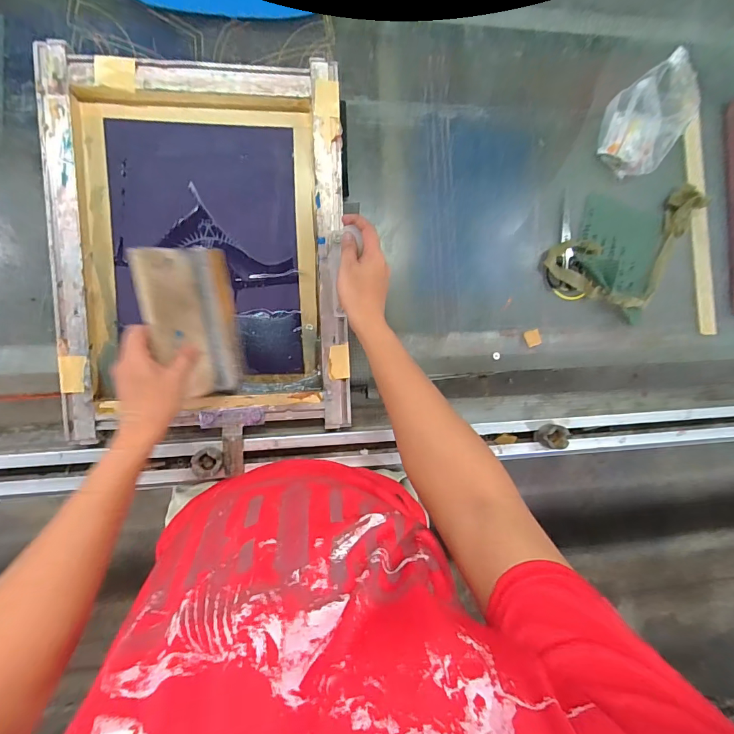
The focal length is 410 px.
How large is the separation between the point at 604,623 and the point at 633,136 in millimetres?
703

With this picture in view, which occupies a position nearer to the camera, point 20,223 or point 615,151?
point 20,223

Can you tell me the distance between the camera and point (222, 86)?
52.6 cm

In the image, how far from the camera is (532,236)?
2.159 feet

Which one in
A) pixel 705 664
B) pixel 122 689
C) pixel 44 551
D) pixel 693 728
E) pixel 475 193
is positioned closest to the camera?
pixel 693 728

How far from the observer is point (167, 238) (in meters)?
0.547

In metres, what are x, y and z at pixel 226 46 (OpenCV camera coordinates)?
(-0.205, -0.469, 0.596)

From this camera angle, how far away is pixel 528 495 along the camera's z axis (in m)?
1.481

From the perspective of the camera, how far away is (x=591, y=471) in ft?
4.497

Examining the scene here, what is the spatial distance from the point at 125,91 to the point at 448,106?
0.455 m

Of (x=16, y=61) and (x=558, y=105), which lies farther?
(x=558, y=105)

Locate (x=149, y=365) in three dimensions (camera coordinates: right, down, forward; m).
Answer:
(-0.232, -0.002, 0.435)

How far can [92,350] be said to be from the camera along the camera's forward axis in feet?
1.750

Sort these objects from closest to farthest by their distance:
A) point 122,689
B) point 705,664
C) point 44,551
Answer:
1. point 122,689
2. point 44,551
3. point 705,664

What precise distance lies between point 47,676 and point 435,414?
0.376m

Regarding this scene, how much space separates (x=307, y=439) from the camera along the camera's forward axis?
1.913ft

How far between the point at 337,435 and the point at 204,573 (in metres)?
0.319

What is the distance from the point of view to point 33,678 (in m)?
0.293

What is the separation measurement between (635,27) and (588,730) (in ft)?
3.140

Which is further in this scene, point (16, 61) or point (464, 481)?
point (16, 61)

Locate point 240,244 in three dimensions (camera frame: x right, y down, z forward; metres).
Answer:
(-0.176, -0.171, 0.567)

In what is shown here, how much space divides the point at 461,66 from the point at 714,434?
2.306 ft

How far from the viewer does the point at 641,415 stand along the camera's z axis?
2.027ft
